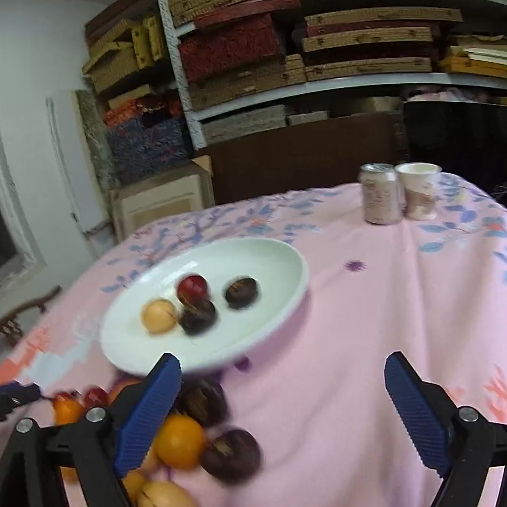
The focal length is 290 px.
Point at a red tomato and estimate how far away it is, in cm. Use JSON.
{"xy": [193, 287], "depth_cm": 32.1}
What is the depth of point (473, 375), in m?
0.17
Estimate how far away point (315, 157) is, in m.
1.10
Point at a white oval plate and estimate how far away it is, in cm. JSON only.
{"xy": [277, 266], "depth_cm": 35.9}
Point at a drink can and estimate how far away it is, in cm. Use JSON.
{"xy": [380, 189], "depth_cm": 40.4}
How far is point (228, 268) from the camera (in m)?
0.40
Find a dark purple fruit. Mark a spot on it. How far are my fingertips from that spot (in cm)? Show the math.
Where the fingertips would meet: at (286, 358), depth: about 12.9 cm
Dark purple fruit: at (241, 291), depth: about 30.7 cm
Forward = object depth - fingertip depth = 30.7 - 12.9 = 17.8 cm
Right of the fingertips: about -4.7 cm
Down from the fingertips: about -2.3 cm
Straight-line distance = sqrt(forward^2 + right^2 + down^2) = sqrt(17.8^2 + (-4.7)^2 + (-2.3)^2) = 18.6 cm
